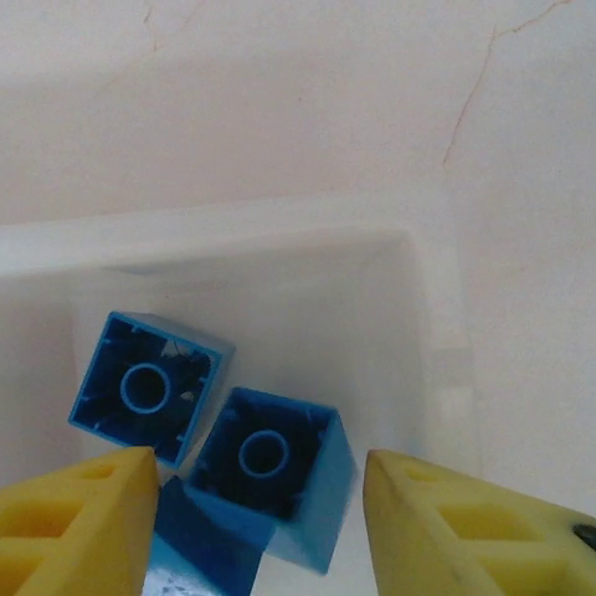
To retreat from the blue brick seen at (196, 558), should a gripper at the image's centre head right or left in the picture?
right
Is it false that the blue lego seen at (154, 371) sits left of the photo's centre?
no
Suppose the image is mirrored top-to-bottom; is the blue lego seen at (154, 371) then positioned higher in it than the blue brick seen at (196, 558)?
no
